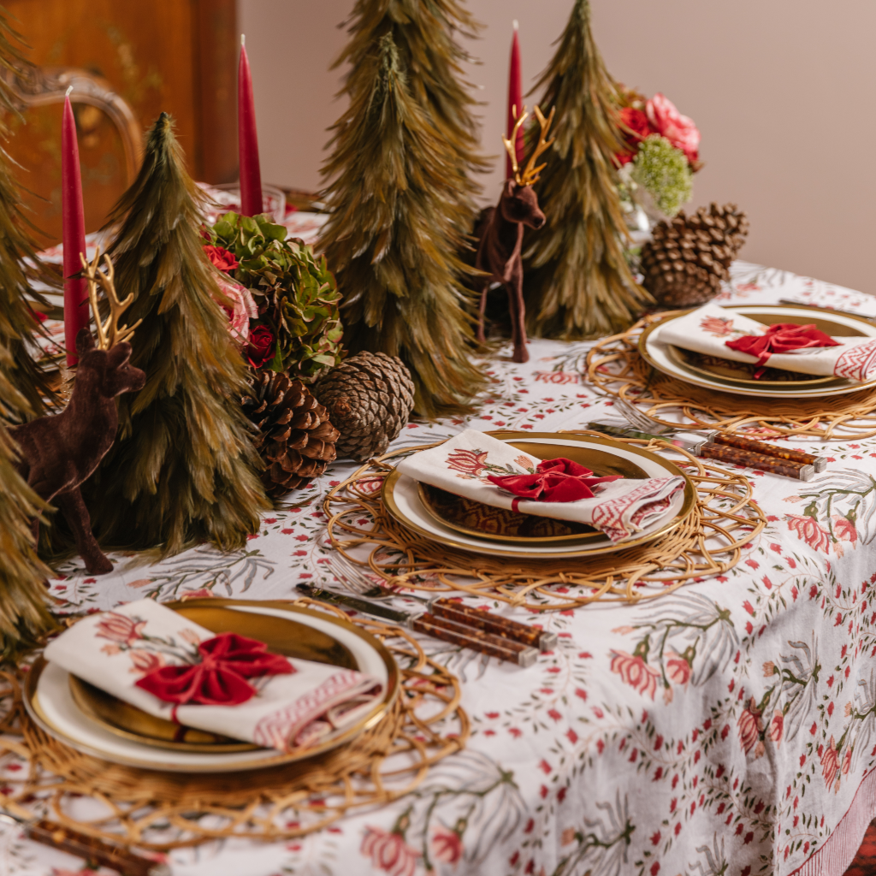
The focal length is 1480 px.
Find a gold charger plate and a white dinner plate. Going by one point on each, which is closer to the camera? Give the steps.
Gold charger plate: at (245, 624), depth ~ 121.7 cm
White dinner plate: at (167, 760), depth ~ 105.5 cm
Compare the depths: 105.5 < 121.7
Answer: white dinner plate
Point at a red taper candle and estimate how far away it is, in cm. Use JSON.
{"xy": [73, 231], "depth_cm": 132.2}
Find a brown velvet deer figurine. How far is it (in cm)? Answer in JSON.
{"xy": [82, 421], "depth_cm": 126.0}
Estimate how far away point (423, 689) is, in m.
1.166
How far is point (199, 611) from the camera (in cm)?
123.7
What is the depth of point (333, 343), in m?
1.619
